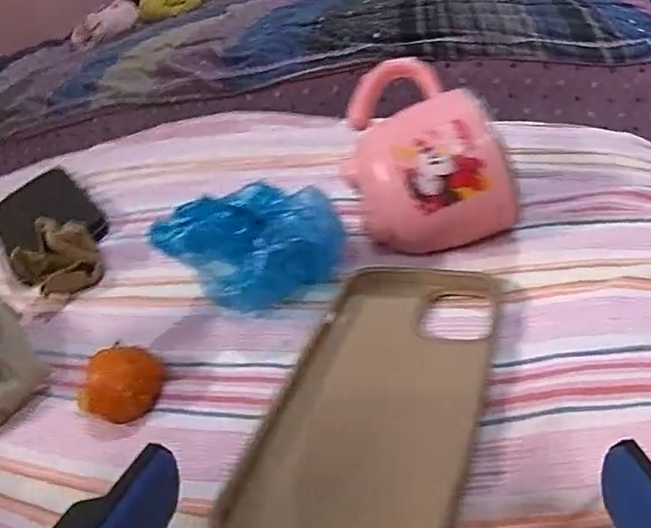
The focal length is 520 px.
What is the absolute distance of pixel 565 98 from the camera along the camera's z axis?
71.2 cm

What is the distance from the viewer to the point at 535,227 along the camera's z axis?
0.869 ft

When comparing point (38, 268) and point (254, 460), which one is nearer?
point (254, 460)

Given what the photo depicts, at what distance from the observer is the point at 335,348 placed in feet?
0.72

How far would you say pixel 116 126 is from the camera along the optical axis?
952mm

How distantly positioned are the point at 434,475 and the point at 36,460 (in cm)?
17.0

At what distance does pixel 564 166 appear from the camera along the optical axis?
1.006 feet

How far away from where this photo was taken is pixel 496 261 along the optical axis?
9.78 inches

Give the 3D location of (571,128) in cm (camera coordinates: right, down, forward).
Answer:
(17.8, -10.3, 34.7)

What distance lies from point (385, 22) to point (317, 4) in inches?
13.56

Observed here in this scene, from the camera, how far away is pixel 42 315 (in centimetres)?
28.9

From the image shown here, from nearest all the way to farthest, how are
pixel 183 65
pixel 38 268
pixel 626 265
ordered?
pixel 626 265 → pixel 38 268 → pixel 183 65

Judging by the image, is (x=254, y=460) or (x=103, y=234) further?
(x=103, y=234)

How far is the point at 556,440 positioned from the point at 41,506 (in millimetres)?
200

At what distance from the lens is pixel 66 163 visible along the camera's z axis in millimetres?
469

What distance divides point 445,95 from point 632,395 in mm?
168

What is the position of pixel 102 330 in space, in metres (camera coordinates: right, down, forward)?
(-0.122, 0.034, 0.265)

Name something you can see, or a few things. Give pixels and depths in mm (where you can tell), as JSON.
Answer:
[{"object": "dark phone", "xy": [47, 219]}, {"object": "tan phone case", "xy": [369, 435], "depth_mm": 179}, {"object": "pink mug", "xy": [433, 181], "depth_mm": 234}, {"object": "small brown cloth", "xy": [54, 261], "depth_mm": 292}, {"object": "crumpled blue plastic bag", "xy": [255, 240], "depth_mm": 235}]
